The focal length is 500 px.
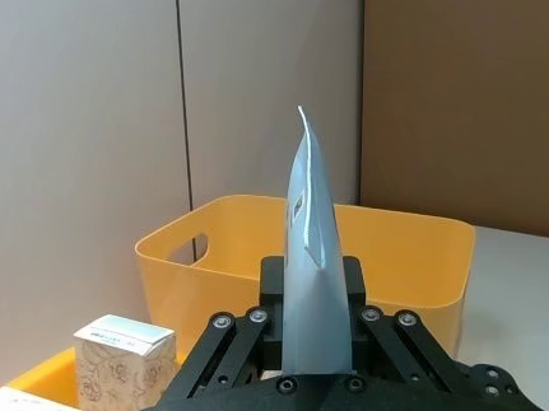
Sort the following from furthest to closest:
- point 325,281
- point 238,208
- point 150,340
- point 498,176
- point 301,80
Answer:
point 498,176 > point 301,80 > point 238,208 > point 150,340 > point 325,281

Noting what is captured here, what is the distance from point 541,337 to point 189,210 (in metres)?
0.417

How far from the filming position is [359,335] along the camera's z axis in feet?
0.534

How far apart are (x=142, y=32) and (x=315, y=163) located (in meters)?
0.382

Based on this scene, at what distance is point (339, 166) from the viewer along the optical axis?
884 millimetres

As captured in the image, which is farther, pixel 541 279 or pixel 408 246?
pixel 541 279

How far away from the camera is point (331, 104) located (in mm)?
824

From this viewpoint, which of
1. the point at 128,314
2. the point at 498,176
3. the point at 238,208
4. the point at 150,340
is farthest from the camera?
the point at 498,176

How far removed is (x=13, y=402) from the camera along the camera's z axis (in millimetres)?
288

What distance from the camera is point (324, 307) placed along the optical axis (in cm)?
15.0

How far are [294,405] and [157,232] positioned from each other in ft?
1.311

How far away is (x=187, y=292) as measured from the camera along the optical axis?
0.443 metres

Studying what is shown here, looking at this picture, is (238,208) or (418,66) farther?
(418,66)

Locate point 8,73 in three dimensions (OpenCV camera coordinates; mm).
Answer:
(-203, -101, 382)

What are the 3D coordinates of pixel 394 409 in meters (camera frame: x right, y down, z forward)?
(0.031, 0.052, 0.130)

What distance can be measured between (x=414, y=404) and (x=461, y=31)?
2.452 ft

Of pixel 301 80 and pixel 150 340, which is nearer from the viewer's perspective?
pixel 150 340

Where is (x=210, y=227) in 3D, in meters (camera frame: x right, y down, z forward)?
(-0.074, 0.025, 0.597)

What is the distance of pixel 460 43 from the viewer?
0.762 meters

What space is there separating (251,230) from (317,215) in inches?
18.77

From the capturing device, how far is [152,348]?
0.344 meters

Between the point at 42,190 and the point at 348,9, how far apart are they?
59.1 cm

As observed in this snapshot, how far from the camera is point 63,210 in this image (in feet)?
1.456
